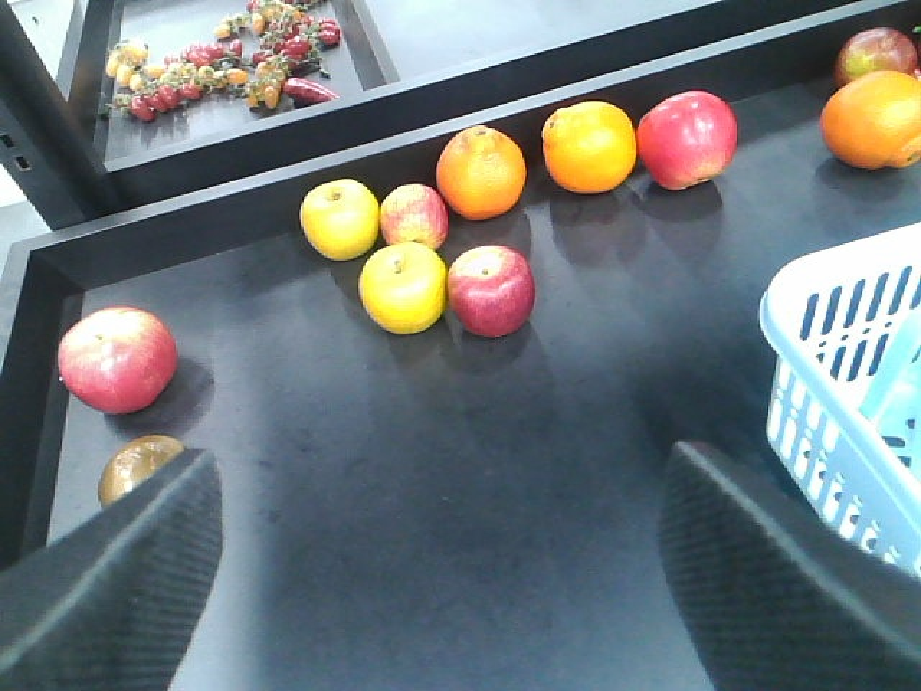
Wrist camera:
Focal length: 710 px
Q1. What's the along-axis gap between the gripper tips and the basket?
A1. 32.8 cm

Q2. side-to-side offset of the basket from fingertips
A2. right: 26.1 cm

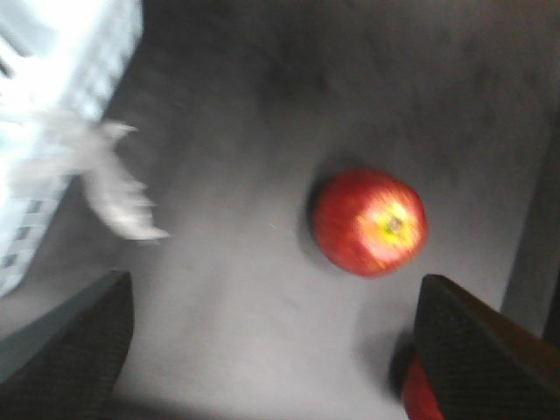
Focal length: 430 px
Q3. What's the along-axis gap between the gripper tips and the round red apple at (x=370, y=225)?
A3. 15.6 cm

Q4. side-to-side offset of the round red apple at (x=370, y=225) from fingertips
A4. right: 6.1 cm

